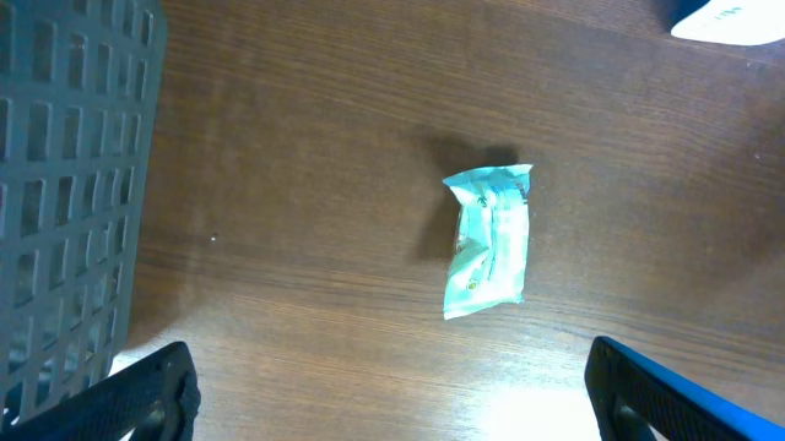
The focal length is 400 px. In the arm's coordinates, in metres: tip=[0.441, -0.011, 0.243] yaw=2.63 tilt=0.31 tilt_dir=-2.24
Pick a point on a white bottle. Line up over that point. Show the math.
White bottle: at (729, 22)
Where the gripper would land: (378, 217)
Error right in the picture ~ 0.260 m
Error up in the picture ~ 0.153 m
Picture right, in the arm's axes = (cos(yaw), sin(yaw)) = (cos(2.63), sin(2.63)) = (-0.872, 0.490)
Picture up, in the arm's axes = (-sin(yaw), cos(yaw)) = (-0.490, -0.872)
Move = error right * picture right + error up * picture up = 0.260 * (-0.872, 0.490) + 0.153 * (-0.490, -0.872) = (-0.302, -0.006) m
Goal = tip + move = (0.441, -0.011) + (-0.302, -0.006) = (0.139, -0.017) m
Length of the move = sqrt((-0.302)**2 + (-0.006)**2) = 0.302 m
Lined up to begin with (within 0.02 m)? 0.302 >= 0.02, so no
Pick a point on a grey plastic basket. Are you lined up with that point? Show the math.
Grey plastic basket: at (80, 44)
Where the gripper would land: (378, 217)
Error right in the picture ~ -0.161 m
Error up in the picture ~ 0.108 m
Picture right, in the arm's axes = (cos(yaw), sin(yaw)) = (cos(2.63), sin(2.63)) = (-0.872, 0.490)
Picture up, in the arm's axes = (-sin(yaw), cos(yaw)) = (-0.490, -0.872)
Move = error right * picture right + error up * picture up = -0.161 * (-0.872, 0.490) + 0.108 * (-0.490, -0.872) = (0.087, -0.173) m
Goal = tip + move = (0.441, -0.011) + (0.087, -0.173) = (0.528, -0.184) m
Length of the move = sqrt(0.087**2 + (-0.173)**2) = 0.194 m
Lined up (within 0.02 m)? 0.194 >= 0.02, so no
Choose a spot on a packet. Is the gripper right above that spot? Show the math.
Packet: at (488, 189)
Where the gripper would land: (378, 217)
Error right in the picture ~ 0.081 m
Error up in the picture ~ 0.029 m
Picture right, in the arm's axes = (cos(yaw), sin(yaw)) = (cos(2.63), sin(2.63)) = (-0.872, 0.490)
Picture up, in the arm's axes = (-sin(yaw), cos(yaw)) = (-0.490, -0.872)
Move = error right * picture right + error up * picture up = 0.081 * (-0.872, 0.490) + 0.029 * (-0.490, -0.872) = (-0.085, 0.014) m
Goal = tip + move = (0.441, -0.011) + (-0.085, 0.014) = (0.356, 0.003) m
Length of the move = sqrt((-0.085)**2 + 0.014**2) = 0.086 m
Lined up (within 0.02 m)? 0.086 >= 0.02, so no
